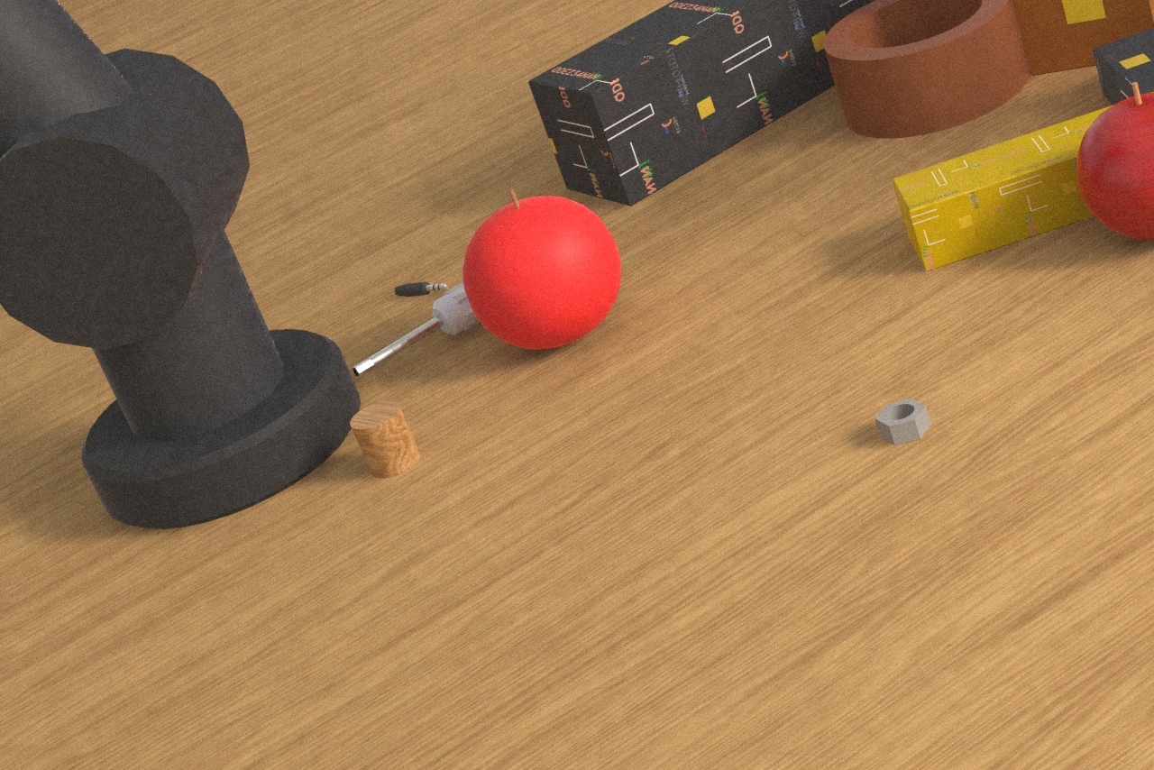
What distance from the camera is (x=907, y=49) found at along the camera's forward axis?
1210 millimetres

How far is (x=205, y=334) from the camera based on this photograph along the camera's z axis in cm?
108.6

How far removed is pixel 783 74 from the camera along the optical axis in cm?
131.0

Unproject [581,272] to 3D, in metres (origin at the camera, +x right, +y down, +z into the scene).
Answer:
(0.002, -0.056, 1.099)

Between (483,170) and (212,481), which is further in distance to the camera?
(483,170)

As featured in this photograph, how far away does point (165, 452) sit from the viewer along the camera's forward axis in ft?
3.606

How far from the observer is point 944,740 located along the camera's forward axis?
76.2 cm

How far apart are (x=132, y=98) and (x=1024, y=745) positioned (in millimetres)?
547

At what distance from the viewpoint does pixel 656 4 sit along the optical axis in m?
1.588

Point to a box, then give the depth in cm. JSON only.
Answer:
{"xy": [682, 89], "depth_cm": 127.3}

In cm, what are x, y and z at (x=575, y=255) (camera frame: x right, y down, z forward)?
(-0.1, -6.4, 109.8)

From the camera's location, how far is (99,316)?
105.6 centimetres

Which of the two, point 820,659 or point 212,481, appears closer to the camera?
point 820,659

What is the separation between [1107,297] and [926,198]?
0.112 m

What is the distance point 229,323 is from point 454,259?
22.4 cm

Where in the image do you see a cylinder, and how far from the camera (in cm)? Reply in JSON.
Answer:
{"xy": [385, 439], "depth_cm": 106.5}

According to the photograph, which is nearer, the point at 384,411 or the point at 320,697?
the point at 320,697

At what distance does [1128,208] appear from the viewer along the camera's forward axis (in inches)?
39.37

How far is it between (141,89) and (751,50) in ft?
1.267
